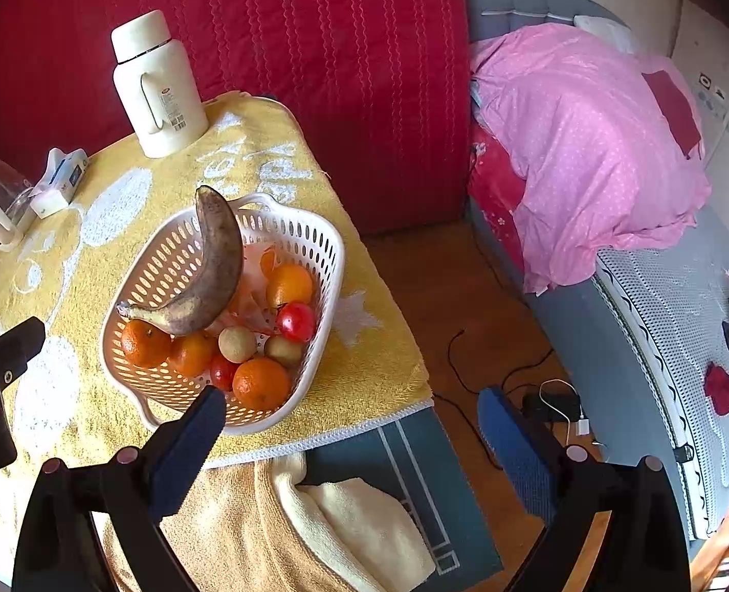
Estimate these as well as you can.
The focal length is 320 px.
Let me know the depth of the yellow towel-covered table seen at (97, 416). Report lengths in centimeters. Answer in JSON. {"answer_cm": 19.9}
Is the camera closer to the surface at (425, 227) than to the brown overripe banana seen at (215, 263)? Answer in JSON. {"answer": false}
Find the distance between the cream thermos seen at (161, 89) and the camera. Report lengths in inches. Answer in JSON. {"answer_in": 12.1}
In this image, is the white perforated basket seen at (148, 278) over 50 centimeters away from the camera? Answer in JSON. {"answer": false}
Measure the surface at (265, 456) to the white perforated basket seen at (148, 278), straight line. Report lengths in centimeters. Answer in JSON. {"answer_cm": 17.0}
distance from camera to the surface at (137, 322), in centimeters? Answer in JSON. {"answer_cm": 18.0}
